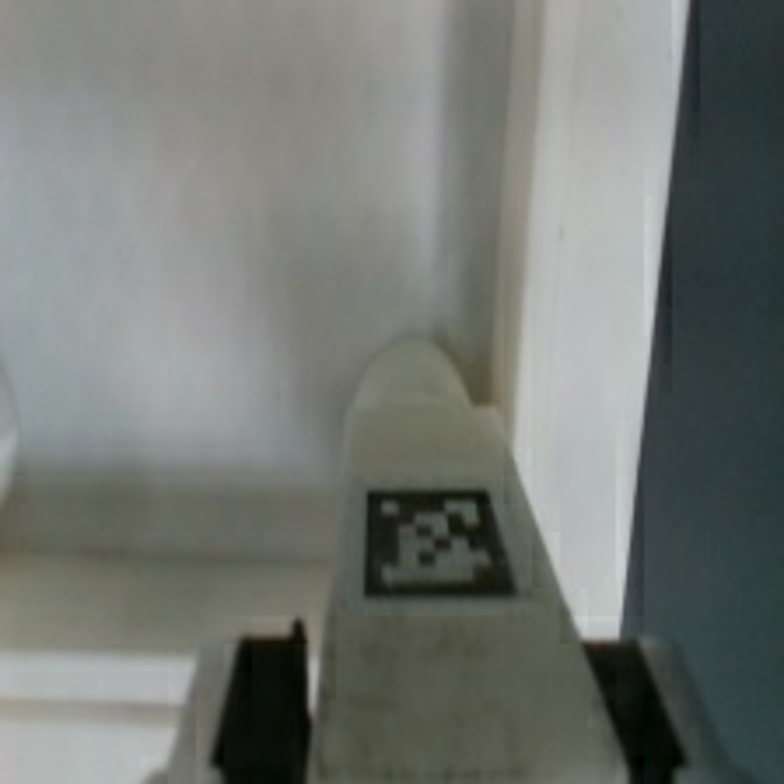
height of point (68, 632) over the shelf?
around 2.2 cm
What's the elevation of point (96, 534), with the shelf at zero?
around 0.0 cm
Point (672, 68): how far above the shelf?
around 2.7 cm
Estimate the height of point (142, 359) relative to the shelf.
around 0.0 cm
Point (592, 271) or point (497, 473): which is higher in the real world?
point (497, 473)
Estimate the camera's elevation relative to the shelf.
around 13.3 cm
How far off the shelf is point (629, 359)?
around 2.7 cm
